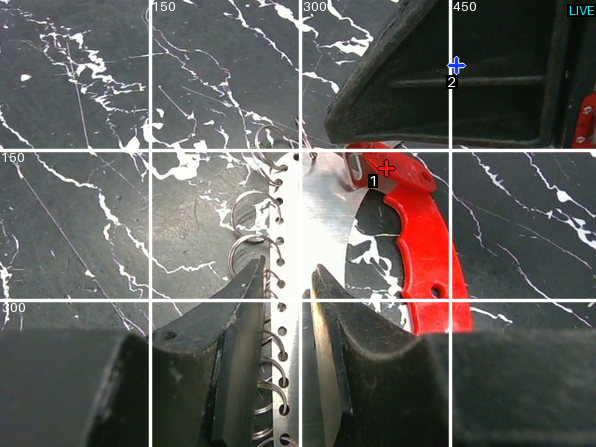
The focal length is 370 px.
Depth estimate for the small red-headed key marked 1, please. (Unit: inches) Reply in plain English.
The depth of the small red-headed key marked 1 is 6.7 inches.
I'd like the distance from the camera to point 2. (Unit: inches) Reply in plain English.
From where the picture was taken, point 2 is about 4.6 inches away.
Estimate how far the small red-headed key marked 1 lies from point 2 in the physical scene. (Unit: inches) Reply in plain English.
The distance of point 2 from the small red-headed key marked 1 is about 2.3 inches.
